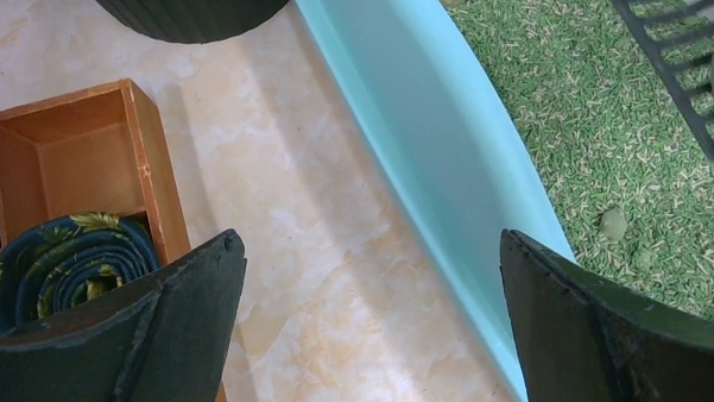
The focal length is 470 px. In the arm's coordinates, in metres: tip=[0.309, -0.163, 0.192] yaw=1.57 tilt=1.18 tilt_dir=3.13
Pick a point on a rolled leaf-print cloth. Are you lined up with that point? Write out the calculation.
Rolled leaf-print cloth: at (67, 255)
Going straight down, the gripper lands at: (369, 289)
Gap right in the picture ~ -0.176 m
Gap up in the picture ~ 0.014 m
Picture right, in the arm's axes = (cos(yaw), sin(yaw)) = (cos(1.57), sin(1.57)) = (0.001, 1.000)
Picture up, in the arm's axes = (-sin(yaw), cos(yaw)) = (-1.000, 0.001)
Move = gap right * picture right + gap up * picture up = -0.176 * (0.001, 1.000) + 0.014 * (-1.000, 0.001) = (-0.014, -0.176) m
Target = tip + move = (0.309, -0.163) + (-0.014, -0.176) = (0.295, -0.339) m
Length of the move = sqrt((-0.014)**2 + (-0.176)**2) = 0.177 m
Lined up (within 0.02 m)? 0.177 >= 0.02, so no
